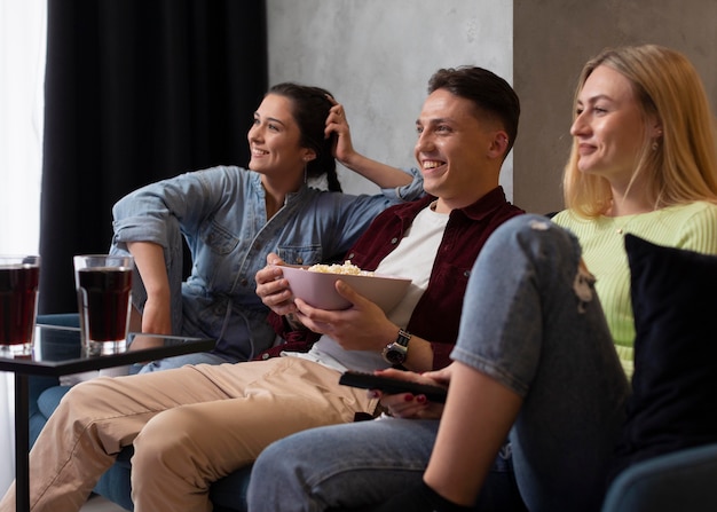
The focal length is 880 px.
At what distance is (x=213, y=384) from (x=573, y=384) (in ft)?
3.33

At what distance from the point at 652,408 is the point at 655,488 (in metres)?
0.12

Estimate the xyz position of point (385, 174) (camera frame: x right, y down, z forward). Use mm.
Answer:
(76, -228, 2459)

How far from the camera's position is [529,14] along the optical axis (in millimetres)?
2486

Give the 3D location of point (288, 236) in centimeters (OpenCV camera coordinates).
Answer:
(-20, -5, 245)

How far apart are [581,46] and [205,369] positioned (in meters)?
1.50

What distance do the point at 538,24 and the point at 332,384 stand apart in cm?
126

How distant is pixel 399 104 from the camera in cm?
286

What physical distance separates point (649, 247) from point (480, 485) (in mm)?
421

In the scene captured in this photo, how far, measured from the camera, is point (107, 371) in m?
2.64

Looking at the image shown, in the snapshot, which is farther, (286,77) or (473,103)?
(286,77)

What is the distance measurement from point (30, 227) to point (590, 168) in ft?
6.86

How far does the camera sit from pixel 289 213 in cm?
247

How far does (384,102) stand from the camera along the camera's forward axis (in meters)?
2.91

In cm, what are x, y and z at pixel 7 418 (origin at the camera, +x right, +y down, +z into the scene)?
(-119, 55, 298)

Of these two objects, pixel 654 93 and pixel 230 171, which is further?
pixel 230 171

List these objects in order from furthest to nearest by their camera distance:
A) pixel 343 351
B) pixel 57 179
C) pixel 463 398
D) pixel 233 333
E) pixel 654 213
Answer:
1. pixel 57 179
2. pixel 233 333
3. pixel 343 351
4. pixel 654 213
5. pixel 463 398

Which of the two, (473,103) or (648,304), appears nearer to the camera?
(648,304)

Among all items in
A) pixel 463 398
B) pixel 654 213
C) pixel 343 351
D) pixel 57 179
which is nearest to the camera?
pixel 463 398

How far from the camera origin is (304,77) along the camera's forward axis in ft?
10.7

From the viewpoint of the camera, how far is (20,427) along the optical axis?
1591mm

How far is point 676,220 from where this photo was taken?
159cm

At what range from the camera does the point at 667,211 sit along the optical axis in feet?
5.35
